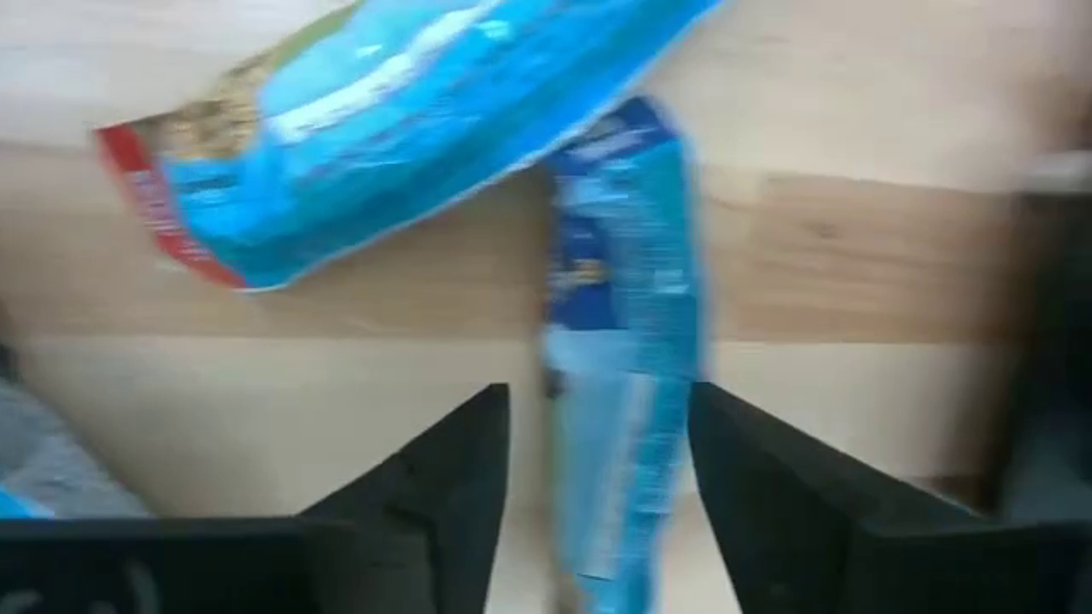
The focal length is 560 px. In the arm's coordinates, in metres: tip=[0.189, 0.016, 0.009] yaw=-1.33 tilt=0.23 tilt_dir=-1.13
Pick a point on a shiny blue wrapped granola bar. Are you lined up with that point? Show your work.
Shiny blue wrapped granola bar: pixel (623, 357)
Where the gripper would land: (598, 399)
Offset right in the image ≈ 0.004 m
Offset up in the image ≈ 0.008 m
Image right, in the arm's axes = (cos(yaw), sin(yaw)) = (cos(-1.33), sin(-1.33)) = (0.238, -0.971)
Image up, in the arm's axes = (-sin(yaw), cos(yaw)) = (0.971, 0.238)
Move = offset right * image right + offset up * image up = 0.004 * (0.238, -0.971) + 0.008 * (0.971, 0.238) = (0.009, -0.002) m
Goal = tip + move = (0.189, 0.016) + (0.009, -0.002) = (0.198, 0.014) m
Length of the move = sqrt(0.009^2 + (-0.002)^2) = 0.009 m
Lined up (within 0.02 m)? 0.009 < 0.02, so yes
